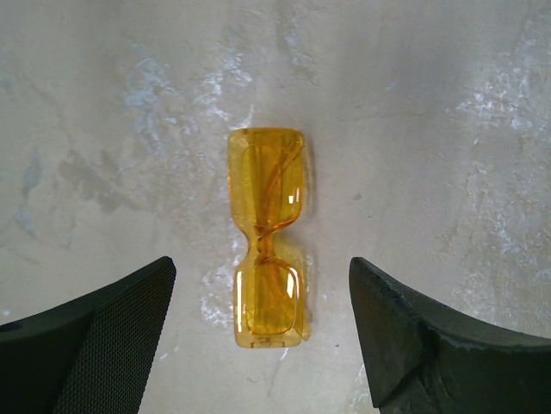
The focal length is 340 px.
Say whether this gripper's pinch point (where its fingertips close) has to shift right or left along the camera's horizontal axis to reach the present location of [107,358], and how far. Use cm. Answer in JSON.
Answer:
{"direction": "left", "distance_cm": 3.9}

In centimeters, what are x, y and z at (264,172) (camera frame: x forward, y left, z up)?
(21.0, 0.9, 2.4)

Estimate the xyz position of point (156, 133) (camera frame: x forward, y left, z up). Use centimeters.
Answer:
(24.1, 8.9, 5.5)

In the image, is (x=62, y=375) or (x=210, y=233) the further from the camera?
(x=210, y=233)

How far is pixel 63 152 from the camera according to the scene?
0.844 feet

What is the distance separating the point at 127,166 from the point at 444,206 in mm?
223

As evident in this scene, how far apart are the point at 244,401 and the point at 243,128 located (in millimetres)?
206

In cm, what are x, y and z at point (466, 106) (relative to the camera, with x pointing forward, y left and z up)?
(20.1, -11.3, 6.3)

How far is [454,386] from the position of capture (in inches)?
2.52

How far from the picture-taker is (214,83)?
22.8 cm

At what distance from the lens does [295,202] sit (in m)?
0.21

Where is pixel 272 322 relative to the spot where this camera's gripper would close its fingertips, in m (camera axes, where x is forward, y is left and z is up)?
(0.075, -0.003, -0.050)

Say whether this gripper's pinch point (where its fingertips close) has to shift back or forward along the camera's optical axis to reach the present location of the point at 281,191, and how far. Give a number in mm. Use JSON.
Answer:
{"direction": "forward", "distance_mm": 64}

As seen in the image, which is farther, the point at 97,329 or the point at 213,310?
the point at 213,310

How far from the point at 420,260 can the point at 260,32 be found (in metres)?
0.18

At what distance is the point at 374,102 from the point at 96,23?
204 millimetres

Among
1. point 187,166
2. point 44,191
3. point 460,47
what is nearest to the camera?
point 460,47

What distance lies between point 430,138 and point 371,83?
0.166 feet

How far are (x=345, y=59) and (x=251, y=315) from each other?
0.17 meters

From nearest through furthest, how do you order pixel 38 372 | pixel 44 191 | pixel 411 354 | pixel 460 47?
pixel 38 372, pixel 411 354, pixel 460 47, pixel 44 191

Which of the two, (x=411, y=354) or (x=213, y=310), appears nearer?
(x=411, y=354)

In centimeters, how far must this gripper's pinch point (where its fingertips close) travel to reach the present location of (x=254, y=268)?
6.7

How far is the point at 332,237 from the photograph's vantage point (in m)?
0.23

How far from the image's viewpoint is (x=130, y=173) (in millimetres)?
249

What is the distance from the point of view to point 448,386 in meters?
0.07

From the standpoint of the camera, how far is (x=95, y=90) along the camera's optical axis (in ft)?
0.80

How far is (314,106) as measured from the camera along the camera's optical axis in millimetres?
218
